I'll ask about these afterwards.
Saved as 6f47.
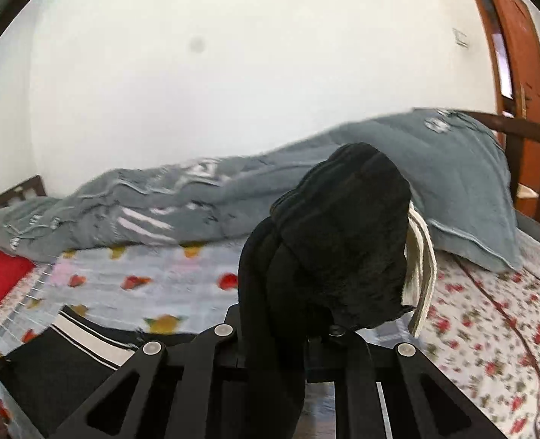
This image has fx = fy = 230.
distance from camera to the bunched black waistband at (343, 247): 7.9 cm
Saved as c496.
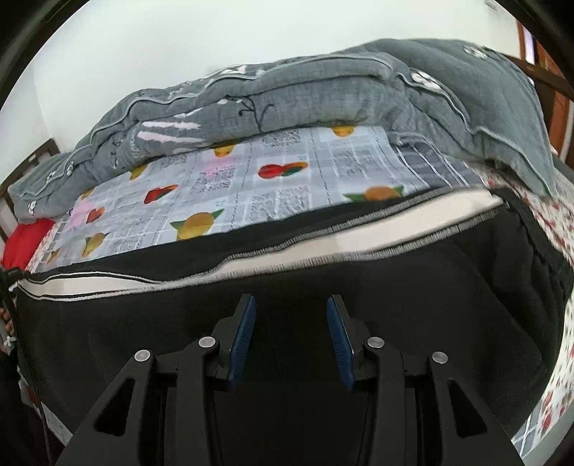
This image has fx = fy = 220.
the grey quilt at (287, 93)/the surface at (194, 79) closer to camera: The grey quilt at (287, 93)
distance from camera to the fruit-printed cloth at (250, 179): 34.2 cm
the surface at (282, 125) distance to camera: 39.0 cm
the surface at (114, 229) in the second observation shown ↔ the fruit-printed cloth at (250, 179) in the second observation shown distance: 27.8 cm
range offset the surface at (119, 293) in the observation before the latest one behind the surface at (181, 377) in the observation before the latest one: 35.7 cm
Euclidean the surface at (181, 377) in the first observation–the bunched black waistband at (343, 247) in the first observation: 7.3 cm
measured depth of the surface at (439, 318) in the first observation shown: 24.9 cm
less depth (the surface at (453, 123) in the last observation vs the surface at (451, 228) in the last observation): The surface at (451, 228) in the last observation
